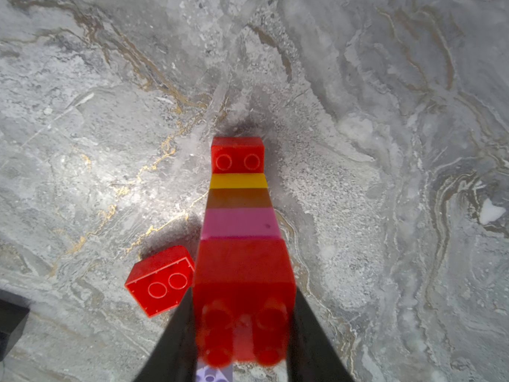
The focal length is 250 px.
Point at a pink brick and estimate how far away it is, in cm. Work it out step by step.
Pixel: (227, 223)
Endpoints: (203, 223), (277, 223)
Span in the image = 277 − 203 = 74 px
Actual span ≈ 3.0 cm
Distance = focal length × actual span ÷ span in the image = 250 × 3.0 ÷ 74 = 10.1 cm
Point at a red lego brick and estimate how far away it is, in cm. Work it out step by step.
Pixel: (237, 153)
Endpoints: (211, 155), (264, 155)
Span in the image = 264 − 211 = 53 px
Actual span ≈ 3.0 cm
Distance = focal length × actual span ÷ span in the image = 250 × 3.0 ÷ 53 = 14.2 cm
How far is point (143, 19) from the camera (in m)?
0.14
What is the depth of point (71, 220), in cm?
17.1
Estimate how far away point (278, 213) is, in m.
0.18
